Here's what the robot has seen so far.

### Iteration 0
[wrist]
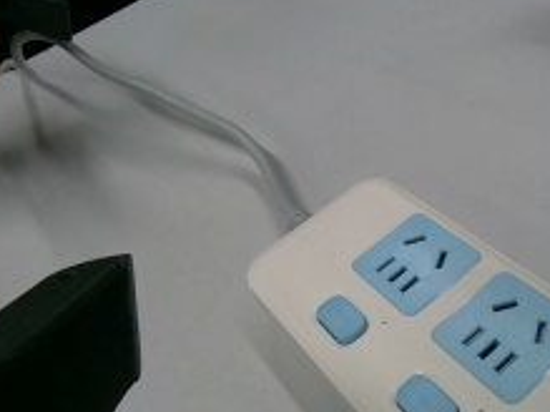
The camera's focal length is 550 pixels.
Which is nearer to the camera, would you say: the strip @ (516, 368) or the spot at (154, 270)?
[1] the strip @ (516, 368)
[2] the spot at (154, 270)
1
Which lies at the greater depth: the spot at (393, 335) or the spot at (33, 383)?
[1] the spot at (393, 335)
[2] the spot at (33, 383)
1
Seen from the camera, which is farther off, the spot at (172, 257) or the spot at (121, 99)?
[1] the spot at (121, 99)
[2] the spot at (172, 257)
1
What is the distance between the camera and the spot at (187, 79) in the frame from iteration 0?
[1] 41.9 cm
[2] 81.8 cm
1

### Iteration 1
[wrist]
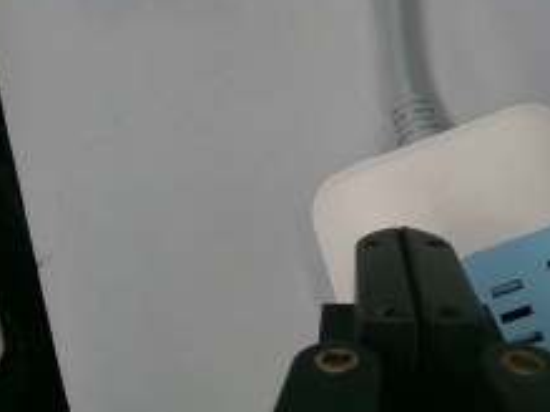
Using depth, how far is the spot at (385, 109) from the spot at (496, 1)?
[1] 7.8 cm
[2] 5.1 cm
2
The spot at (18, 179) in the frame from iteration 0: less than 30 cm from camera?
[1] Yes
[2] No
2
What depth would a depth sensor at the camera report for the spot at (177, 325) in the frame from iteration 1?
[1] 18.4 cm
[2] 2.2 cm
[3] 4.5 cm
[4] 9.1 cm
1
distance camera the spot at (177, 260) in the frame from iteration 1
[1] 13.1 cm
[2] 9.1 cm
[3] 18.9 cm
3
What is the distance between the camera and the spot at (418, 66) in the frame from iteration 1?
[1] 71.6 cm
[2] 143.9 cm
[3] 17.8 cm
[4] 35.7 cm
3
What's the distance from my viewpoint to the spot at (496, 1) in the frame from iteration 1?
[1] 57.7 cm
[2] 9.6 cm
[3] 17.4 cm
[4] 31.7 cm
3
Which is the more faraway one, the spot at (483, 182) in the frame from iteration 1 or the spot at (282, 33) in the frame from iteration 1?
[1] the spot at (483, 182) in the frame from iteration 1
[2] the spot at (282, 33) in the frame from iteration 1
2
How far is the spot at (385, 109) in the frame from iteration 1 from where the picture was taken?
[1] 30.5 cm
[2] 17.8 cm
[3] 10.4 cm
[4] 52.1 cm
2
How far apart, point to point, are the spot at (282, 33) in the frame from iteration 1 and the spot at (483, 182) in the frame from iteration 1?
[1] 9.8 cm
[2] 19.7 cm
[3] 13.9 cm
1
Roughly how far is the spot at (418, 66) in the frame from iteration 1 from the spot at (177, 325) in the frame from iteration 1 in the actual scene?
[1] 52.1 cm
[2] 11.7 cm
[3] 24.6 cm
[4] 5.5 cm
2
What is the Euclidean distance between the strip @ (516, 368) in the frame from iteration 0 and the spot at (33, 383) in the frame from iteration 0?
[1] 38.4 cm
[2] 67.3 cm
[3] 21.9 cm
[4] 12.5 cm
4
